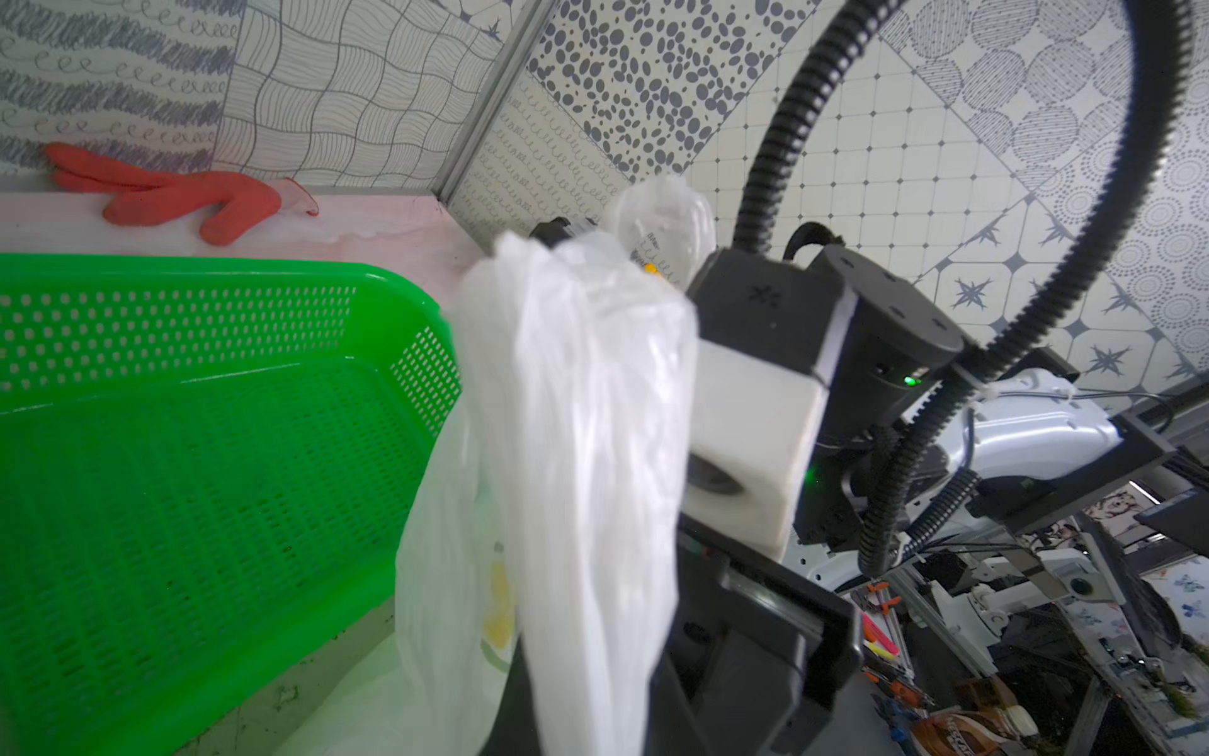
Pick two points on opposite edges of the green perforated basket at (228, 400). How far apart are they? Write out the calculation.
Physical span ≈ 27.8 cm
Edges: (229, 260), (229, 709)
Span in the image = 709 − 260 = 449 px
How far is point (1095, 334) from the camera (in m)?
0.558
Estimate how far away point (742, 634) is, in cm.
10.7
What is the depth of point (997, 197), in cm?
54.7
